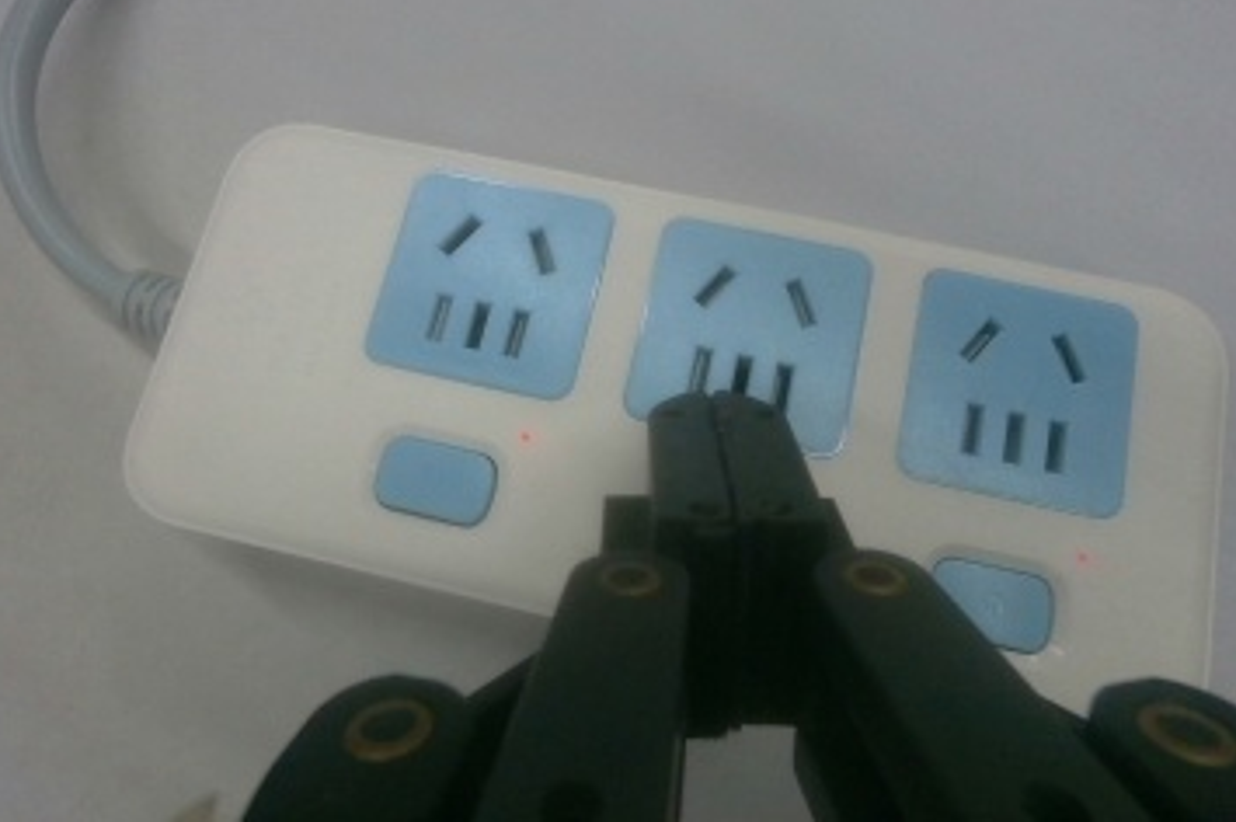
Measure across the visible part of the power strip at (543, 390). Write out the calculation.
Real span ≈ 16.3 cm
Endpoints: (177, 321), (1217, 518)
Span in the image = sqrt((1217 - 177)^2 + (518 - 321)^2) = 1058 px
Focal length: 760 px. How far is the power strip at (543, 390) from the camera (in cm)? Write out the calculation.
Distance from the camera = focal length * real span / span in the image = 760 * 16.3 / 1058 = 11.7 cm
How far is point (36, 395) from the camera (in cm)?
14.8
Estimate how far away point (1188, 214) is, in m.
0.154
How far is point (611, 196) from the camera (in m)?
0.124
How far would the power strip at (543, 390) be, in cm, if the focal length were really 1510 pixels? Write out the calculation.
Distance from the camera = focal length * real span / span in the image = 1510 * 16.3 / 1058 = 23.3 cm
